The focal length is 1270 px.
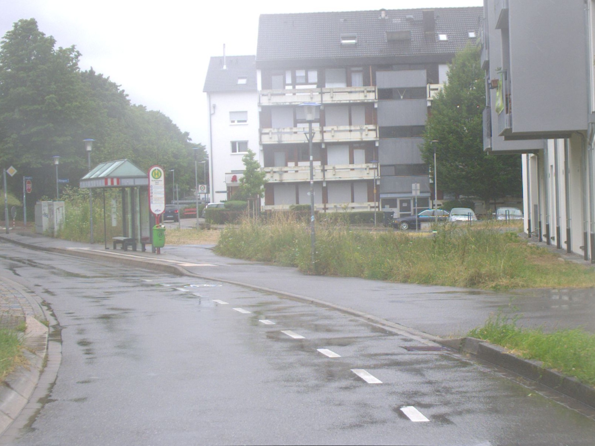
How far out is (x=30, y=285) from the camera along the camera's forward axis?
90.6 ft

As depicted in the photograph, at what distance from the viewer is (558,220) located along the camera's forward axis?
41863mm

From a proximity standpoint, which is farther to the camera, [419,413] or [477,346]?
[477,346]

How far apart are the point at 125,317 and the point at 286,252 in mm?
8497

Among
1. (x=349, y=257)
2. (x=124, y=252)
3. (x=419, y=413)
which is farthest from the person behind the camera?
(x=124, y=252)

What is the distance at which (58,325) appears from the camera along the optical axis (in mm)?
17558

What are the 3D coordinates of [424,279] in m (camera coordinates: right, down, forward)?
(2.63, 1.16, 26.26)

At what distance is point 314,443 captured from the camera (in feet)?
27.2

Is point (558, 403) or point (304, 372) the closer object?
point (558, 403)

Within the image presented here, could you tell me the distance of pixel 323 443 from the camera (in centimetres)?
826

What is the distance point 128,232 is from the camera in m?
52.4

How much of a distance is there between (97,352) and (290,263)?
1976 centimetres

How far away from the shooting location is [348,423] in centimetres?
898

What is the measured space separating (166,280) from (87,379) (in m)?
17.6

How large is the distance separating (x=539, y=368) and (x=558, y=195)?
103 feet

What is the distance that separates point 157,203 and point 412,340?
2948 cm

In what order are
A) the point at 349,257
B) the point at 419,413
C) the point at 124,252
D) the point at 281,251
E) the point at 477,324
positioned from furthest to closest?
the point at 124,252 > the point at 281,251 > the point at 349,257 > the point at 477,324 > the point at 419,413

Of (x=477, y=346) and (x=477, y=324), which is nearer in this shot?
(x=477, y=346)

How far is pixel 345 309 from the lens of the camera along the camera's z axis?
1930 centimetres

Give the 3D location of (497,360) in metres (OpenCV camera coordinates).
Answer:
(1.93, 1.32, 12.28)

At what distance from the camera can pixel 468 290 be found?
24520 mm

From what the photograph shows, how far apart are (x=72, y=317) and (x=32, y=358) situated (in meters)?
6.86

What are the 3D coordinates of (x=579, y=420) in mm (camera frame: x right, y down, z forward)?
(2325, 1619, 10489)
